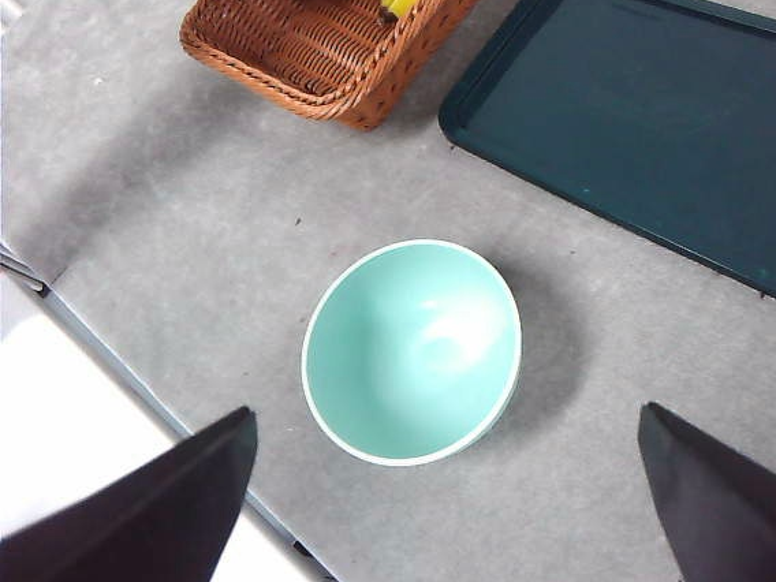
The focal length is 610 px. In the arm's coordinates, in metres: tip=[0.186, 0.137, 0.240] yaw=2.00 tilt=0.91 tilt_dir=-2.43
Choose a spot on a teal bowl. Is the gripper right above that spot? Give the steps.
Teal bowl: at (411, 357)
Going straight down, the gripper lands at: (593, 535)
Error right in the picture ≈ -0.097 m
Error up in the picture ≈ 0.100 m
Picture right, in the arm's axes = (cos(yaw), sin(yaw)) = (cos(2.00), sin(2.00)) = (-0.416, 0.909)
Picture up, in the arm's axes = (-sin(yaw), cos(yaw)) = (-0.909, -0.416)
Move = error right × picture right + error up × picture up = -0.097 × (-0.416, 0.909) + 0.100 × (-0.909, -0.416) = (-0.051, -0.130) m
Goal = tip + move = (0.186, 0.137) + (-0.051, -0.130) = (0.135, 0.007) m
Length of the move = √((-0.051)² + (-0.130)²) = 0.140 m
Lined up (within 0.02 m)? 0.140 ≥ 0.02, so no
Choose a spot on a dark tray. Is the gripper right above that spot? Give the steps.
Dark tray: at (705, 125)
Going straight down, the gripper lands at: (593, 535)
Error right in the picture ≈ 0.091 m
Error up in the picture ≈ 0.225 m
Picture right, in the arm's axes = (cos(yaw), sin(yaw)) = (cos(2.00), sin(2.00)) = (-0.416, 0.909)
Picture up, in the arm's axes = (-sin(yaw), cos(yaw)) = (-0.909, -0.416)
Move = error right × picture right + error up × picture up = 0.091 × (-0.416, 0.909) + 0.225 × (-0.909, -0.416) = (-0.242, -0.011) m
Goal = tip + move = (0.186, 0.137) + (-0.242, -0.011) = (-0.056, 0.126) m
Length of the move = √((-0.242)² + (-0.011)²) = 0.242 m
Lined up (within 0.02 m)? 0.242 ≥ 0.02, so no
